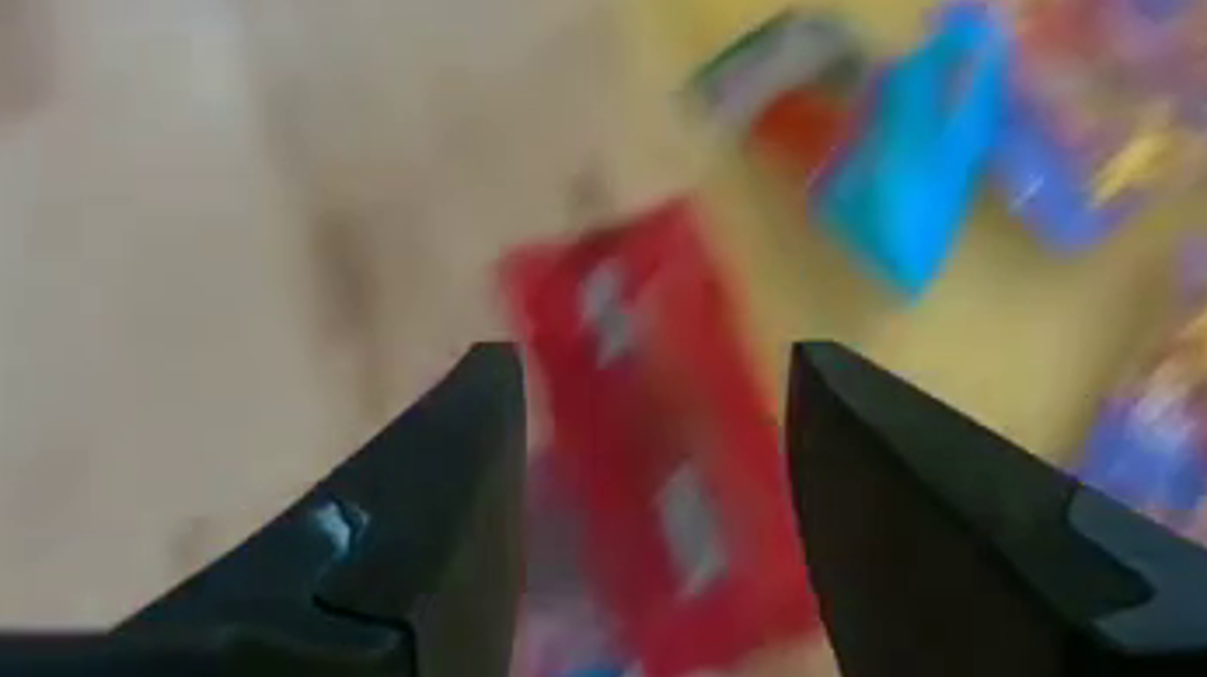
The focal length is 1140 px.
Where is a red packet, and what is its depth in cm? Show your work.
Position in the image: (619, 298)
Edges: (600, 232), (730, 663)
Size in pixels = √((730 − 600)² + (663 − 232)²) = 450 px
Physical size ≈ 10.5 cm
Depth = focal length × physical size / size in pixels = 1140 × 10.5 / 450 = 26.6 cm
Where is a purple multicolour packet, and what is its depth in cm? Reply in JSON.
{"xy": [1166, 75], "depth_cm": 28.1}
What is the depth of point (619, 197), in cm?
29.4
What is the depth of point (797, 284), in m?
0.28
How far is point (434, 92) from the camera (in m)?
0.31
